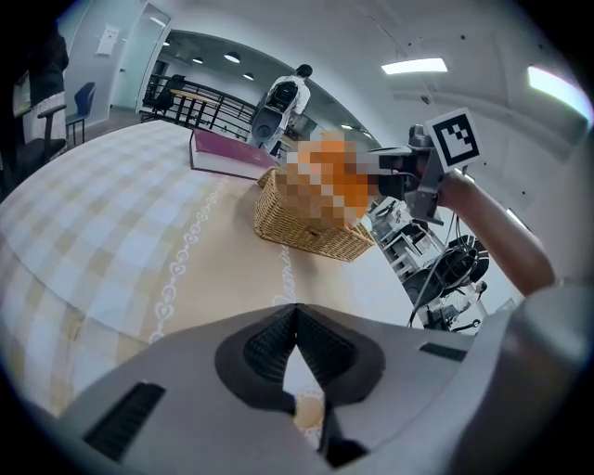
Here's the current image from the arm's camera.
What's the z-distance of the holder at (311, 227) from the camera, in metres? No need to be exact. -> approx. 0.26 m
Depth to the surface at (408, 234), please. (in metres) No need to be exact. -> approx. 3.50 m
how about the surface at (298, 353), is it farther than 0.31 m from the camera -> no
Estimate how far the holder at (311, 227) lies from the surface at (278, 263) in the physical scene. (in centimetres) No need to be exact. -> approx. 9 cm
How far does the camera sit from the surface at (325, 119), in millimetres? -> approx. 3649 mm
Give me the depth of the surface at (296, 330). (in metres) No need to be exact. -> approx. 0.10 m
